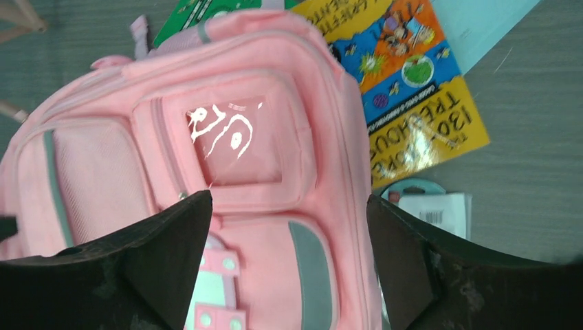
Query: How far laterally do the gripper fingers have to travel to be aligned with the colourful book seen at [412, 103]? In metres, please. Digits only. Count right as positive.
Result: +0.12
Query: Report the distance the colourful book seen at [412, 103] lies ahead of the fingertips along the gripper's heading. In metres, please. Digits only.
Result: 0.15
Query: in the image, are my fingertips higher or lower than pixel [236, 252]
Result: higher
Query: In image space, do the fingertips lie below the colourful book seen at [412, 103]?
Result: yes
